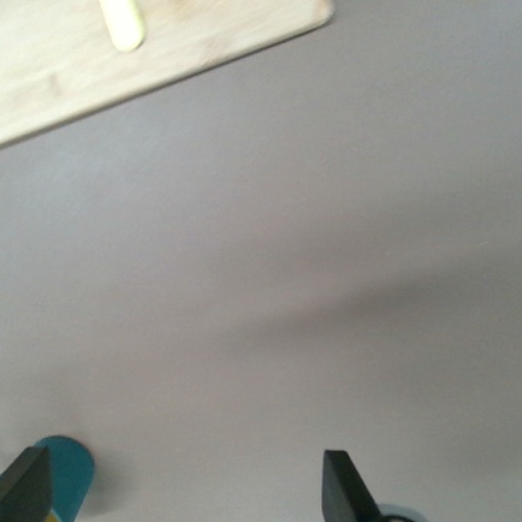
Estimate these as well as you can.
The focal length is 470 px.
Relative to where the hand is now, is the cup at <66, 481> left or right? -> Left
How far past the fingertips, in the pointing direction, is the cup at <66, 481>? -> Roughly 26.7 cm
